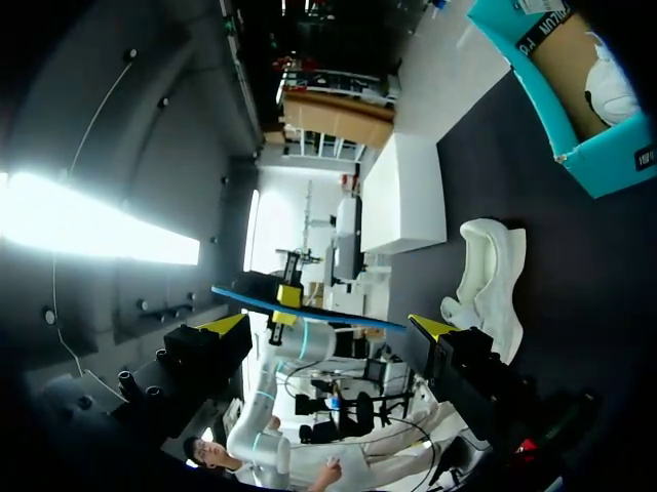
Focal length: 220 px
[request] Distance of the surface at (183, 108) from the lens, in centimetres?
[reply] It's roughly 236.5 cm from the lens.
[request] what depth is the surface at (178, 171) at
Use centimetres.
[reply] It's 279.8 cm away.
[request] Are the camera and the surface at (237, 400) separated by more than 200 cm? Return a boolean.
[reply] true
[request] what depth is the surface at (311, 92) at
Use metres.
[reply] About 2.809 m.
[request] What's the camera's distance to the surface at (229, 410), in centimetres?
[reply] Roughly 339.8 cm.
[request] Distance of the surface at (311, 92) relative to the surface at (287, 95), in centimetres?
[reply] I'd say 37.0 cm.
